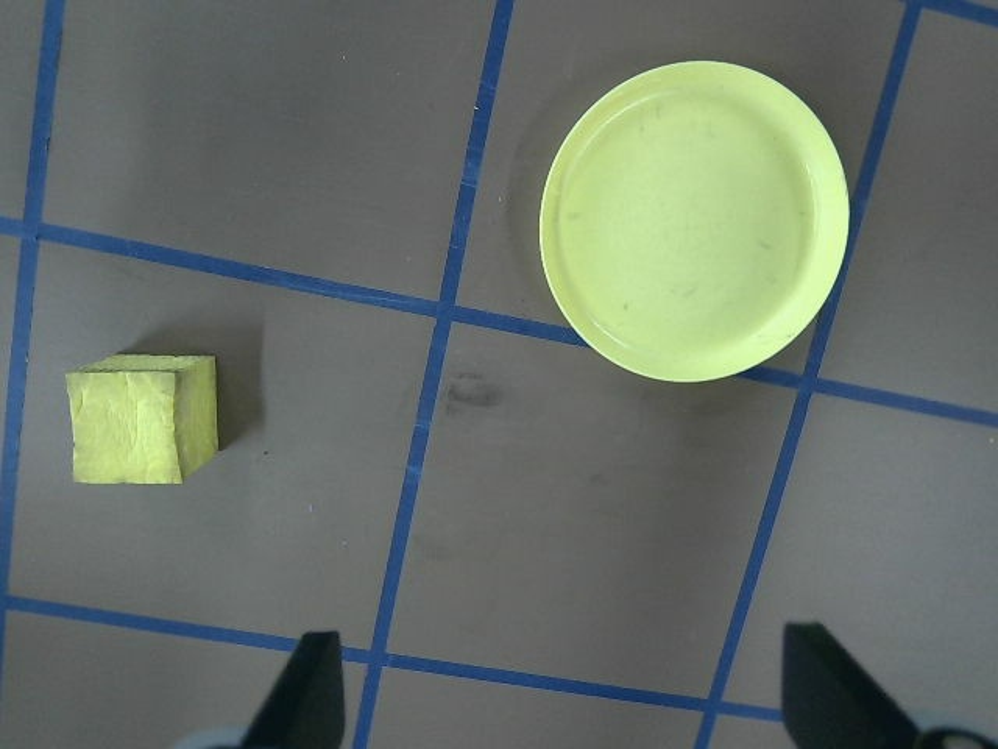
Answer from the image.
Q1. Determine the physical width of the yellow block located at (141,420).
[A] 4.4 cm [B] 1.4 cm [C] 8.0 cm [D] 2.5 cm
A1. C

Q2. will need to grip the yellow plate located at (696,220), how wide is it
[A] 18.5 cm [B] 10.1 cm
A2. A

